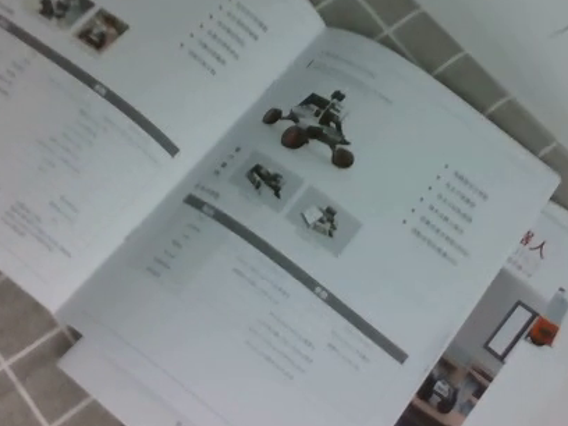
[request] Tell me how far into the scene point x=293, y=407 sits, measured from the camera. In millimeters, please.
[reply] 509 mm.
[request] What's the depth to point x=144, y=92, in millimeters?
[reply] 563 mm.
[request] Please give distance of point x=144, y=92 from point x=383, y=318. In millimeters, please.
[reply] 216 mm.
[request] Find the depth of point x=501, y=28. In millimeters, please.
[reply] 585 mm.
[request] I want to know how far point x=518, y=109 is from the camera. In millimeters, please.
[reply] 615 mm.
